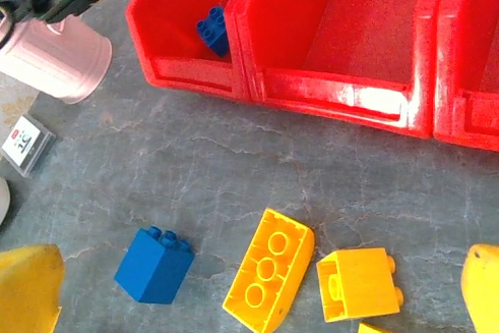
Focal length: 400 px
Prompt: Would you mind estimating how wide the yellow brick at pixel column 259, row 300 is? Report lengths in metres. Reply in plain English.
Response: The breadth of the yellow brick at pixel column 259, row 300 is about 0.037 metres.

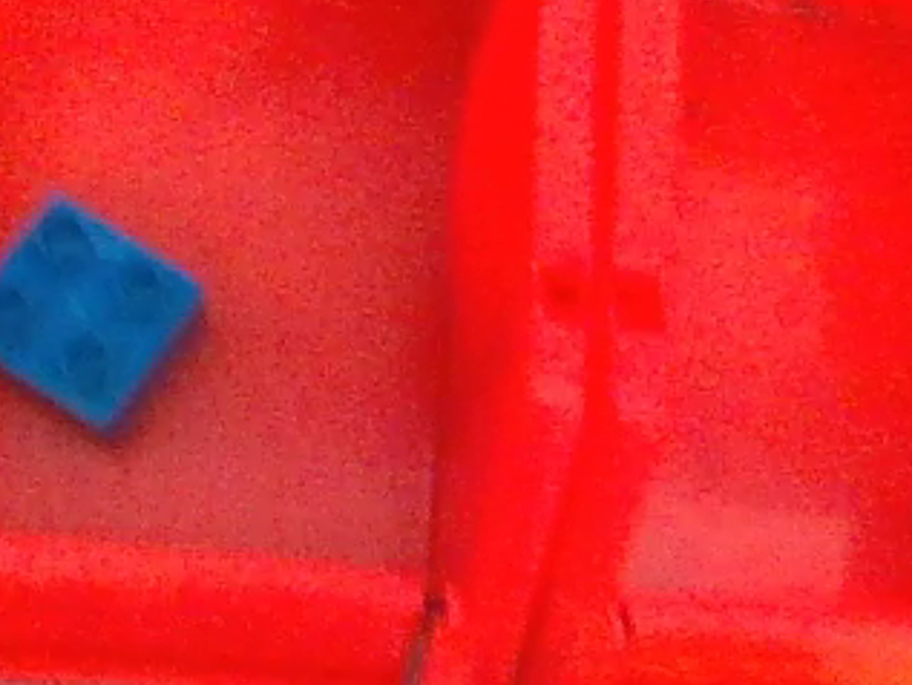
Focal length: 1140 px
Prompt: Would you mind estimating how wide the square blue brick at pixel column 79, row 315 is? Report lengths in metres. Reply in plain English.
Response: The breadth of the square blue brick at pixel column 79, row 315 is about 0.032 metres.

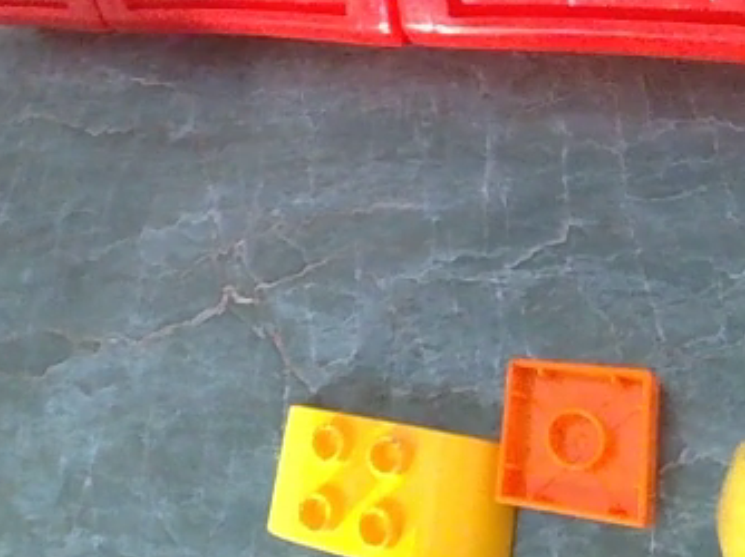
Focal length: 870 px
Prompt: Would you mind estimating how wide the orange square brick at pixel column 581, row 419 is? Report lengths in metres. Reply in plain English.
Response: The breadth of the orange square brick at pixel column 581, row 419 is about 0.032 metres.

